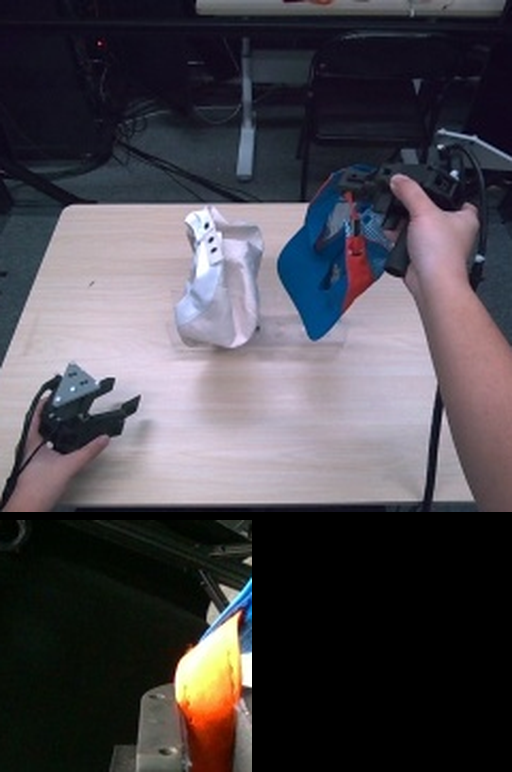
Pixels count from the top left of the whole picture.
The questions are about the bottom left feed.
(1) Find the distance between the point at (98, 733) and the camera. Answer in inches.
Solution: 57.7 in.
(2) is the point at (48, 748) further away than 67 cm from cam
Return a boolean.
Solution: True
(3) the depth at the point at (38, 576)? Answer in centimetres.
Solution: 158.0 cm.
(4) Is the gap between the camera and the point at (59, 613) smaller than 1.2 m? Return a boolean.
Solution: False
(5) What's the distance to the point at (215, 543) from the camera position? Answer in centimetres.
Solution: 189.5 cm.
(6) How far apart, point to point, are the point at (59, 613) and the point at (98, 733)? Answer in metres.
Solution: 0.427 m.
